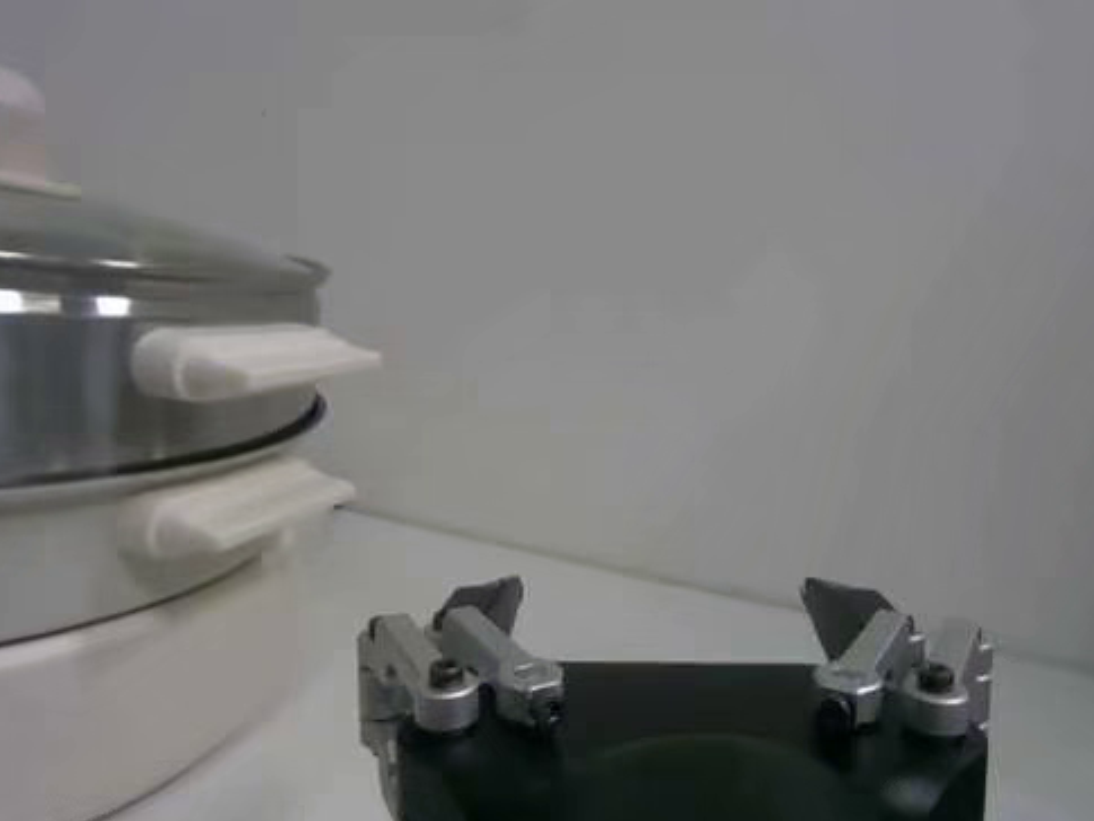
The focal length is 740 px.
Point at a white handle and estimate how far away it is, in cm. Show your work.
Position in the image: (204, 362)
Opposite edges: (131, 365), (379, 359)
Size in the image = √((379 - 131)² + (365 - 359)²) = 248 px
Physical size ≈ 8.8 cm
Distance from the camera = focal length · physical size / size in the image = 740 · 8.8 / 248 = 26.3 cm
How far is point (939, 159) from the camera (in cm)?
48.9
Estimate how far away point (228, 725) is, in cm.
33.4
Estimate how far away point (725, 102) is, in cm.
52.0
